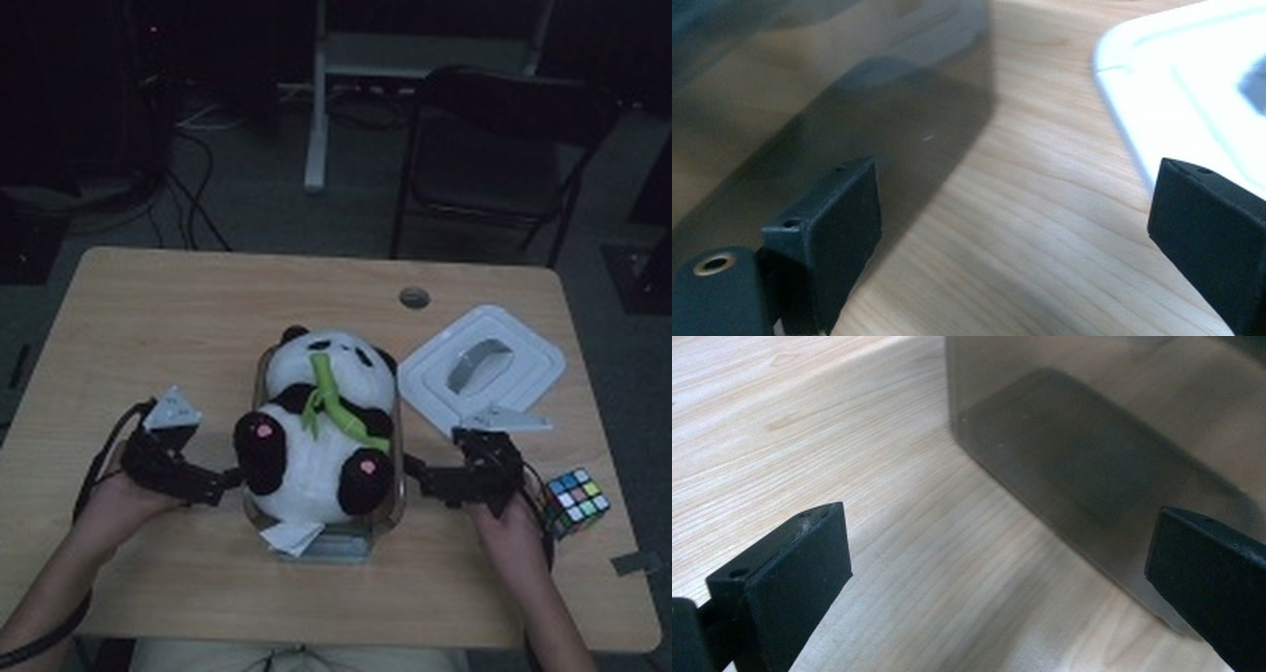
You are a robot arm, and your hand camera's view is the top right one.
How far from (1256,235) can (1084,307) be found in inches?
3.49

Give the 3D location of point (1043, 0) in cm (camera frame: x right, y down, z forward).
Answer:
(5.8, -12.8, 26.0)

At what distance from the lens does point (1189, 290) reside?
0.440 ft

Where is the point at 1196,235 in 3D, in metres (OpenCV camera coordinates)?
(0.052, 0.015, 0.077)

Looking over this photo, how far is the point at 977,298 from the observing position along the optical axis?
14.9 centimetres

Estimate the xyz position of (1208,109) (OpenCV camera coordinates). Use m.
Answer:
(0.127, -0.031, 0.178)

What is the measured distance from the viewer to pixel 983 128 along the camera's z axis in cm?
20.1

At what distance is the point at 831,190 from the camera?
77 mm

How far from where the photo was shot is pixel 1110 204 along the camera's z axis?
0.160 metres

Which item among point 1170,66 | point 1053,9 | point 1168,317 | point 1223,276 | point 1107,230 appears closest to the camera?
point 1223,276

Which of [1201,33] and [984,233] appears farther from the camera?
[1201,33]

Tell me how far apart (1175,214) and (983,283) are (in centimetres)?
9.0

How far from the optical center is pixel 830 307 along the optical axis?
7.0 cm

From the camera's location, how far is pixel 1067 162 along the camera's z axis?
0.177 meters

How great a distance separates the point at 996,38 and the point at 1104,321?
0.191 meters

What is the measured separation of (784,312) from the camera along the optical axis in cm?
6.6

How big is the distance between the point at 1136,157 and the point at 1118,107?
35 mm

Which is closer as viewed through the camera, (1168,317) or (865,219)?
(865,219)

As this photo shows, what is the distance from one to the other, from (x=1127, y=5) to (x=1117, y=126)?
0.113 m

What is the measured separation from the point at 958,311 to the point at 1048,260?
4.4 cm

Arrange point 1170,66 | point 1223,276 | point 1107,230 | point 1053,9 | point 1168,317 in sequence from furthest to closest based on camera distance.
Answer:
point 1053,9 → point 1170,66 → point 1107,230 → point 1168,317 → point 1223,276

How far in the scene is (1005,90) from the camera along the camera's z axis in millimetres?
215

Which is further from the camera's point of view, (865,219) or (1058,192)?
(1058,192)
